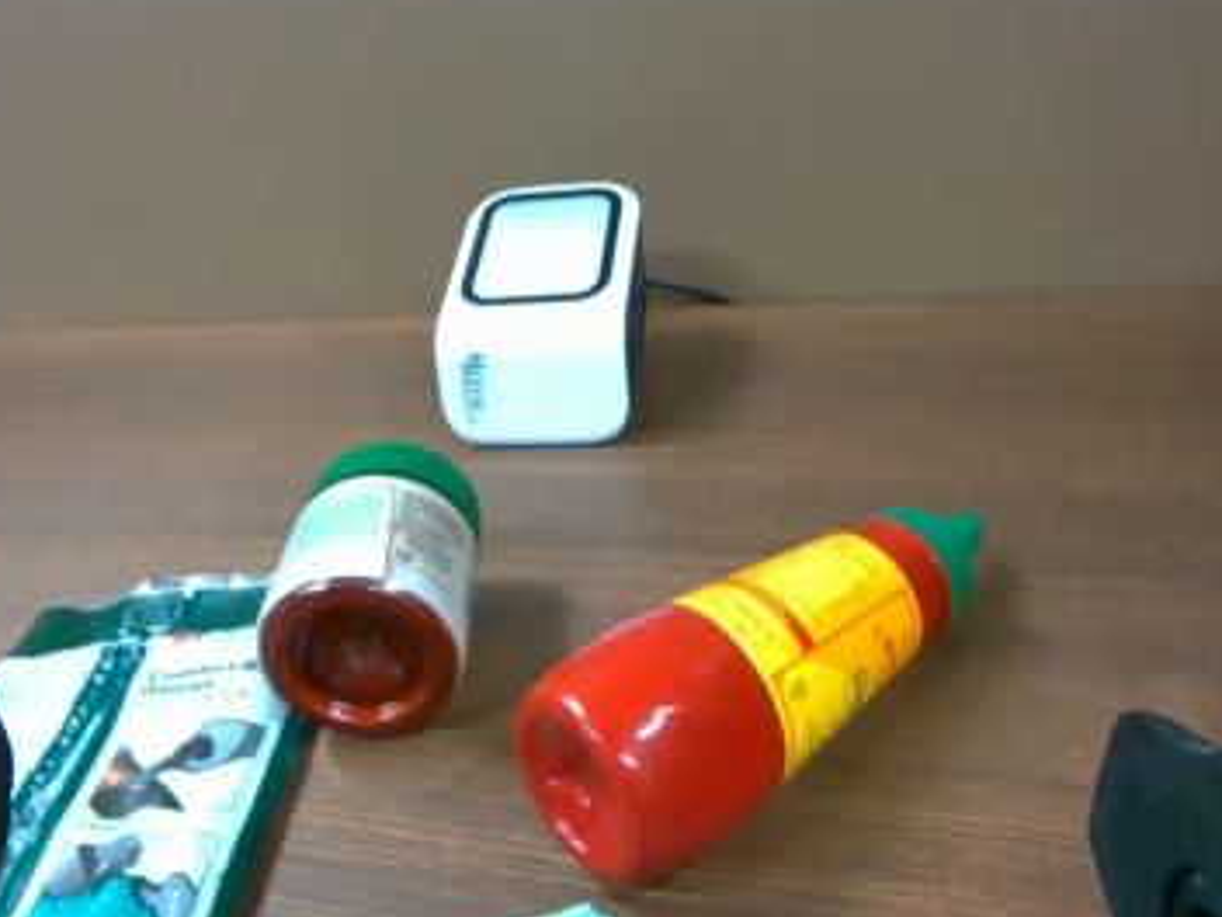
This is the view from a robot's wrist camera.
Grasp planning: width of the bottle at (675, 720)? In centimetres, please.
It's about 4.9 cm across.
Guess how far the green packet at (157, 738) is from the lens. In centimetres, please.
Its depth is about 35.7 cm.
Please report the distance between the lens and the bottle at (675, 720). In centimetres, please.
Close to 27.6 cm.
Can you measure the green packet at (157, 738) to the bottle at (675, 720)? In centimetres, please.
I get 17.8 cm.
